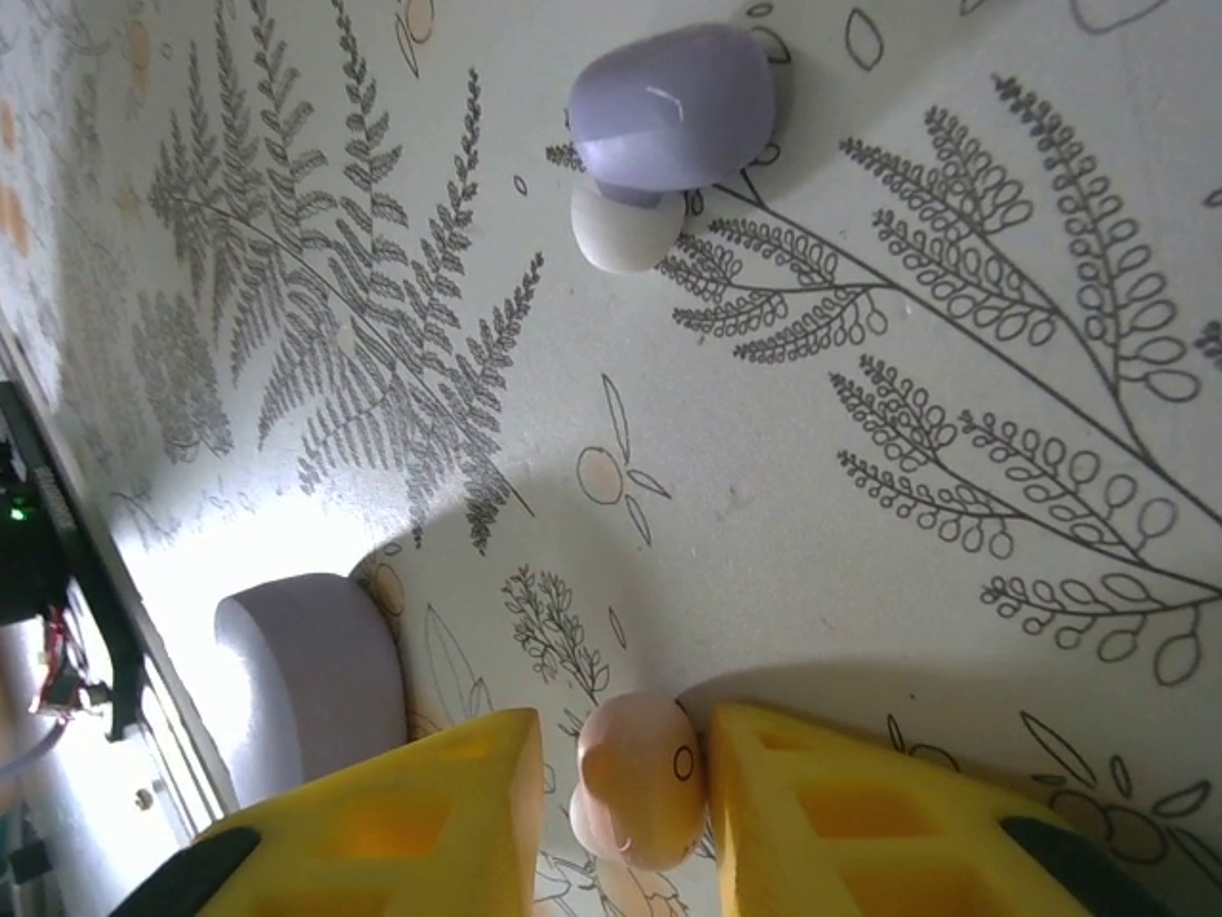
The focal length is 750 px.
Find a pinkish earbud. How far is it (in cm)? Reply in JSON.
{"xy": [640, 774], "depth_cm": 9.0}
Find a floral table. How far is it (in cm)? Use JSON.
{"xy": [917, 383], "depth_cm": 7.0}
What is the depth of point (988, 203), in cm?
6.3
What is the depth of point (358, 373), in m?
0.14
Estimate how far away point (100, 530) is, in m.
0.31
